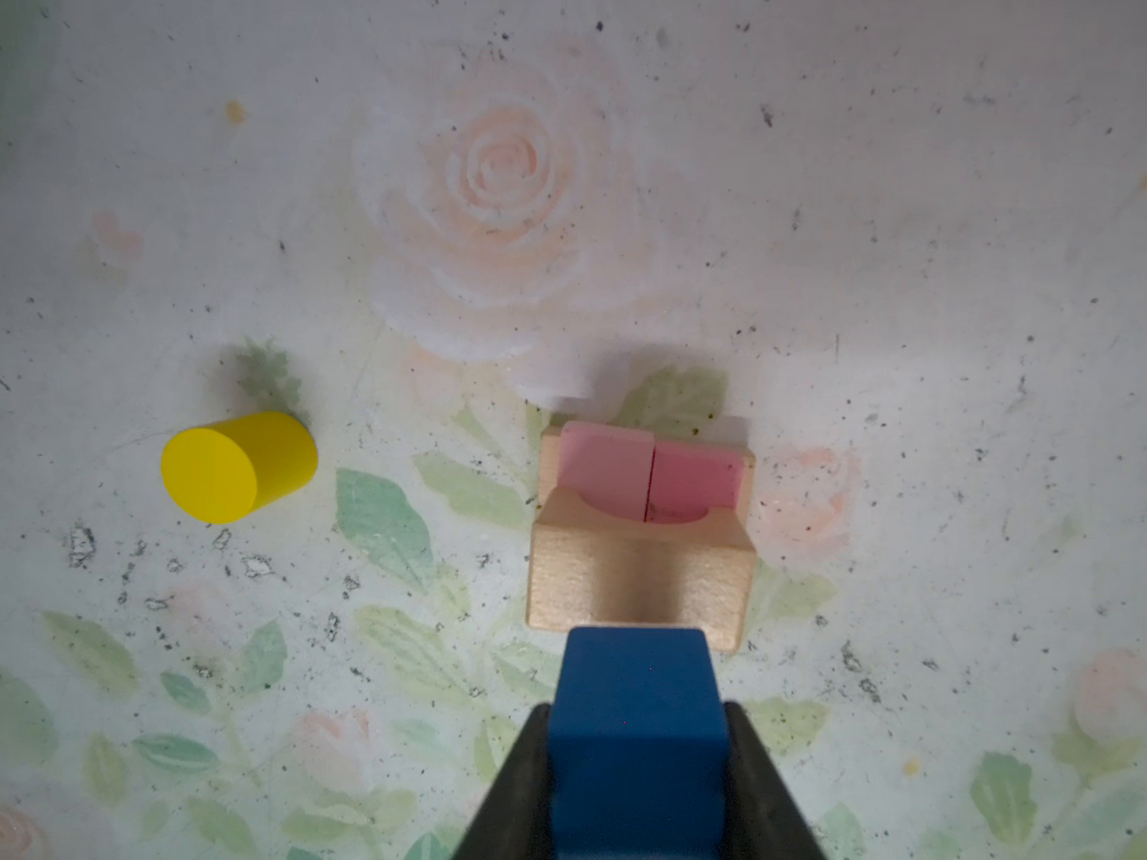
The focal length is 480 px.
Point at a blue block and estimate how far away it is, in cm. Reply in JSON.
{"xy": [638, 718], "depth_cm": 8.1}
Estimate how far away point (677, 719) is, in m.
0.081
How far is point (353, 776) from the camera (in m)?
0.217
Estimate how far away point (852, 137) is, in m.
0.155
